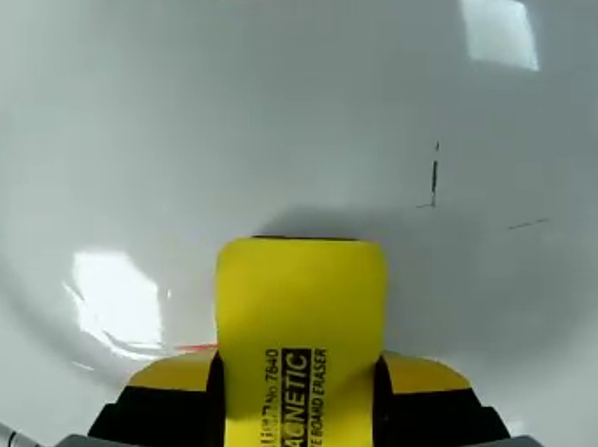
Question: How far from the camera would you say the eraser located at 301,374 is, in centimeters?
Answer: Roughly 9.3 centimeters from the viewpoint.

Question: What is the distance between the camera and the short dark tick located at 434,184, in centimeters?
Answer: Estimated at 13.0 centimeters.

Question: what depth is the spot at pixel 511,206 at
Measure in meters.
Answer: It's about 0.131 meters away.

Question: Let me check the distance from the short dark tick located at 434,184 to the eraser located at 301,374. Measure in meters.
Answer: 0.083 meters

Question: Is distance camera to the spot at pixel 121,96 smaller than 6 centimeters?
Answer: No.

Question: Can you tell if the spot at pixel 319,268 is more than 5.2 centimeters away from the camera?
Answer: Yes.

